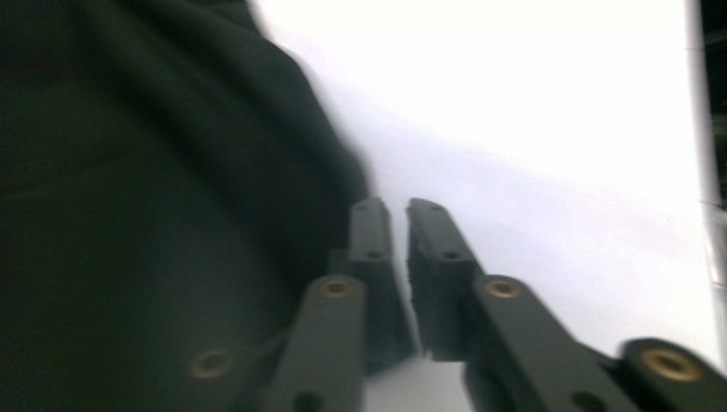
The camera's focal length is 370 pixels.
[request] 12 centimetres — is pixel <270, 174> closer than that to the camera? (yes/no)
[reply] No.
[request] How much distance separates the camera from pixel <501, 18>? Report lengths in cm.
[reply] Approximately 23.5 centimetres.
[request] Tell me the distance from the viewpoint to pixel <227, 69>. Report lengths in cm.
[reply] Approximately 18.0 centimetres.
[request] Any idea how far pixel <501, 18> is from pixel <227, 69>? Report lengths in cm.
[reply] Approximately 17.2 centimetres.
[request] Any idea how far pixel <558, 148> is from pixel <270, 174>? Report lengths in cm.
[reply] Approximately 14.2 centimetres.
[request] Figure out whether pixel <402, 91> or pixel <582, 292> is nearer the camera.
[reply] Pixel <582, 292>.
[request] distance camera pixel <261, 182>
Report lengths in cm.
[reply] Approximately 16.4 centimetres.
